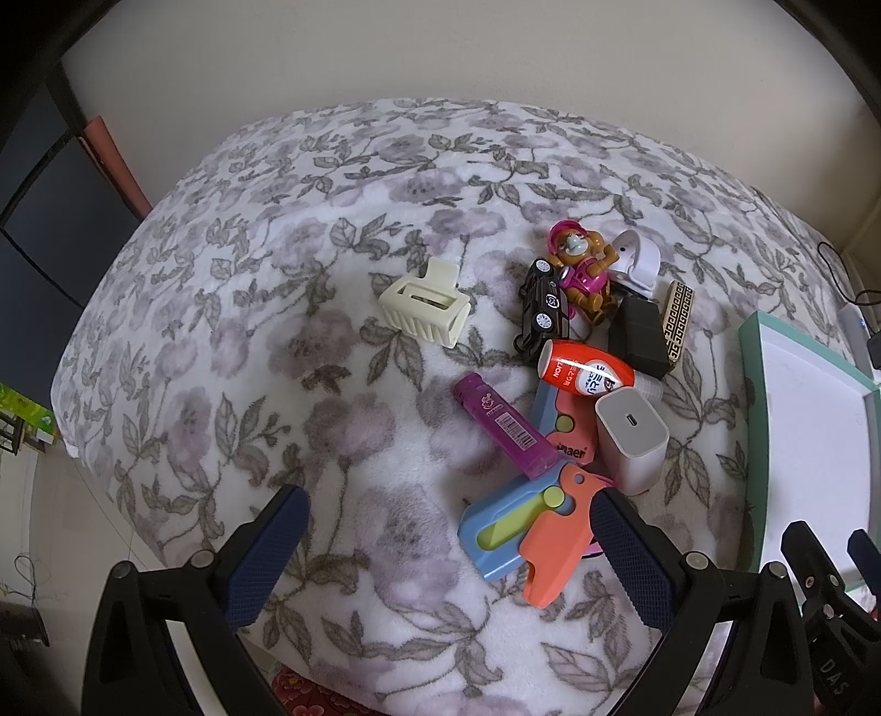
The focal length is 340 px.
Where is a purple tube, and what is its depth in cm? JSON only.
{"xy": [530, 451], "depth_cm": 15.6}
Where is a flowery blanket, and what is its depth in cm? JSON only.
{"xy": [234, 361], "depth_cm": 23.6}
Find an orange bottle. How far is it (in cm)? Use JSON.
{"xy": [579, 369], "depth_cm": 16.5}
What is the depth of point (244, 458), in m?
0.20
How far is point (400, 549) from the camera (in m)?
0.18
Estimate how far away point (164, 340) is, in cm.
25.8
